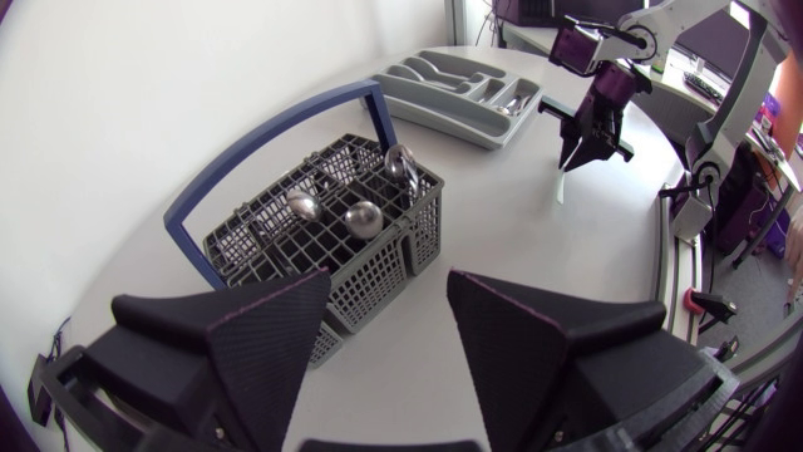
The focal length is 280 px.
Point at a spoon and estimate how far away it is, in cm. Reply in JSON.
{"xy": [364, 214], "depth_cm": 20.4}
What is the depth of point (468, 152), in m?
0.47
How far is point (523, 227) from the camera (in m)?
0.35
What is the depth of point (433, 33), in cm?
112.3
